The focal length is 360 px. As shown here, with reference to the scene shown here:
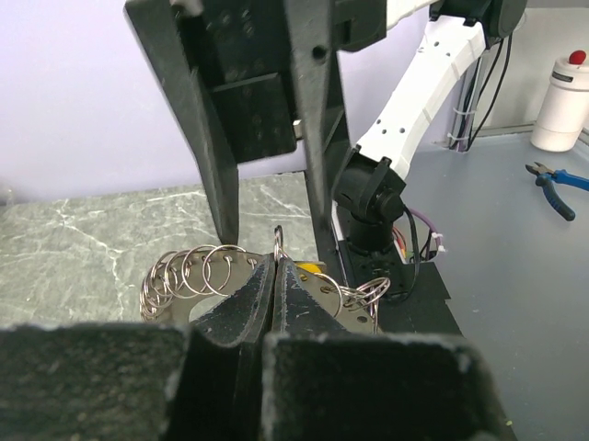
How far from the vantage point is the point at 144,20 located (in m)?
0.158

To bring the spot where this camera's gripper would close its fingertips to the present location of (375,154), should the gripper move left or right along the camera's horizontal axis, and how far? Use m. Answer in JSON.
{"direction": "right", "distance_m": 0.106}

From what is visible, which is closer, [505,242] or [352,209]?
[352,209]

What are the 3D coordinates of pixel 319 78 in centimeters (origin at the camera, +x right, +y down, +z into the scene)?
(1.2, -6.4, 16.0)

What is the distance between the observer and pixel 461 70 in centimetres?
42.9

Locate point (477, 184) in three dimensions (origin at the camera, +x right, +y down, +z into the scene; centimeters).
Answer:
(32.9, -6.9, 64.1)

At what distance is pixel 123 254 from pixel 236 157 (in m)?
0.448

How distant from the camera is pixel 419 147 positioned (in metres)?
0.742

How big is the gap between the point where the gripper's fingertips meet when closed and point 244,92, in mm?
96

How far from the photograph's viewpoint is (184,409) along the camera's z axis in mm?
37

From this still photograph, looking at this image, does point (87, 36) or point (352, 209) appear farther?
point (87, 36)

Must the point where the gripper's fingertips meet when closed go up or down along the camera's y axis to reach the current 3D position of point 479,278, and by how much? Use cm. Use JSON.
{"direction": "down", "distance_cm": 5.7}

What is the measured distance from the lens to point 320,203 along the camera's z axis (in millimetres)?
158

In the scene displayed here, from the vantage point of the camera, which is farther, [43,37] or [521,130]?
[521,130]

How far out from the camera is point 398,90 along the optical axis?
0.438m

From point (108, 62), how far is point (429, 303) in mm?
643

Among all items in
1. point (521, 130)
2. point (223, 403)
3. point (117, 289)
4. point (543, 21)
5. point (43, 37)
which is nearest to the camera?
point (223, 403)

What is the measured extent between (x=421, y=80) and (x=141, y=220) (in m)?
0.509

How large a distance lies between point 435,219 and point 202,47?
0.495 meters

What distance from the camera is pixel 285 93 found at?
189mm

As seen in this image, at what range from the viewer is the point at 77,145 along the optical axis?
70.5 centimetres

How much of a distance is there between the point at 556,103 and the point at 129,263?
80.2 cm

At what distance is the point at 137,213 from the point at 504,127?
0.797 metres

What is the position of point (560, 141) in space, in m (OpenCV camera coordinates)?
(0.516, -0.156, 0.686)

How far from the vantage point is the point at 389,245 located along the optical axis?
515 mm

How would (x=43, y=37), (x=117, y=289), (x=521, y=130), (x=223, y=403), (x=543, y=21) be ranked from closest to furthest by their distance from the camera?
(x=223, y=403)
(x=117, y=289)
(x=43, y=37)
(x=543, y=21)
(x=521, y=130)

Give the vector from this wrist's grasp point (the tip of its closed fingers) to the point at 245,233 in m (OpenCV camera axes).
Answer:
(-0.073, 0.001, 0.447)
